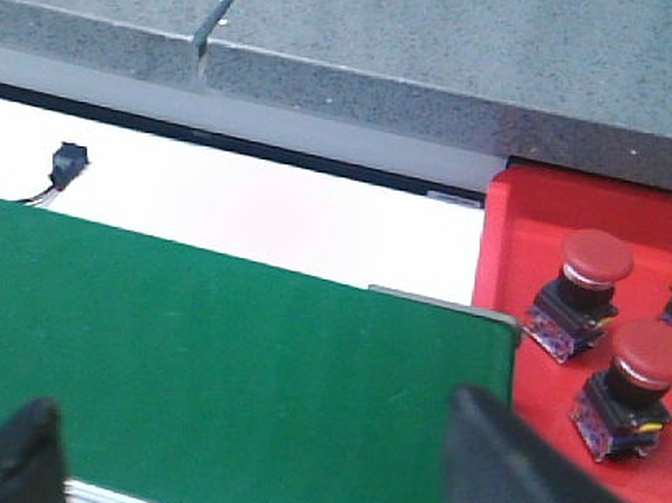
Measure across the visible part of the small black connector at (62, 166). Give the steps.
Physical span ≈ 3.5 cm
Edges: (51, 178), (83, 146)
Apparent span = √((83 - 51)² + (178 - 146)²) = 45 px
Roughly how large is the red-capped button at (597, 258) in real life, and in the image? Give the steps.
Physical span ≈ 3.5 cm
Edges: (564, 258), (631, 258)
Apparent span = 631 - 564 = 67 px
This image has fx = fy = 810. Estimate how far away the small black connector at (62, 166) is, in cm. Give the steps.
Distance = focal length · physical span / apparent span = 810 · 3.5 / 45 = 63.0 cm
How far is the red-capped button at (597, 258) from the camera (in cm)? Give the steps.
Distance = focal length · physical span / apparent span = 810 · 3.5 / 67 = 42.3 cm
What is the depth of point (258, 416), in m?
0.363
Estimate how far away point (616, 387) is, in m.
0.404
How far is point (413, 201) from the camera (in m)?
0.585
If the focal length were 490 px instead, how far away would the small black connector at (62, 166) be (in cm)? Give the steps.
Distance = focal length · physical span / apparent span = 490 · 3.5 / 45 = 38.1 cm
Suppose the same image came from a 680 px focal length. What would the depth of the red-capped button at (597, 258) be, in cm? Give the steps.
Distance = focal length · physical span / apparent span = 680 · 3.5 / 67 = 35.5 cm
